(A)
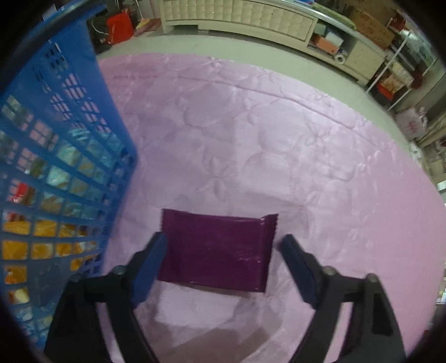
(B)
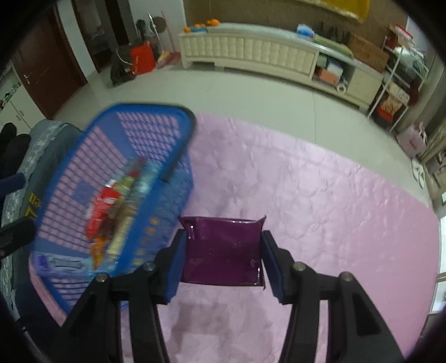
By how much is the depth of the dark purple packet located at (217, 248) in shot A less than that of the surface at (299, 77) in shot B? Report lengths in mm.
929 millimetres
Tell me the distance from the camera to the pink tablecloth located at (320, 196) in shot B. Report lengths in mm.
250 millimetres
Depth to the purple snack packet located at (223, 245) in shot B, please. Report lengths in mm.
103 millimetres
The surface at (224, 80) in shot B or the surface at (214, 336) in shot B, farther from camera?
the surface at (224, 80) in shot B
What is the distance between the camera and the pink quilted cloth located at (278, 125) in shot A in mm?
131 millimetres
